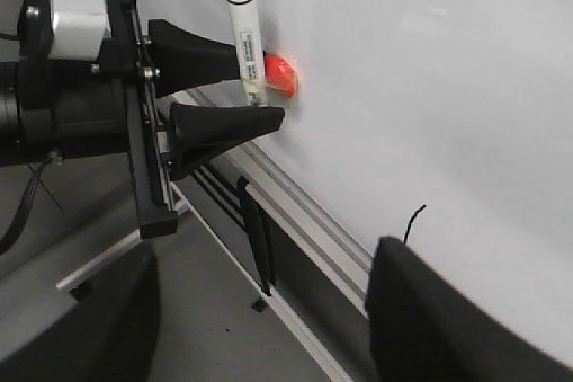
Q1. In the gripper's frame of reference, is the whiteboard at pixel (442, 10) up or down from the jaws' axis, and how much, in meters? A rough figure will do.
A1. 0.04 m up

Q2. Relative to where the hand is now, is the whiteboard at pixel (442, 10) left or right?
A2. right

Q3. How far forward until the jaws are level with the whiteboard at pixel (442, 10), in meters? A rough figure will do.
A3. 0.11 m

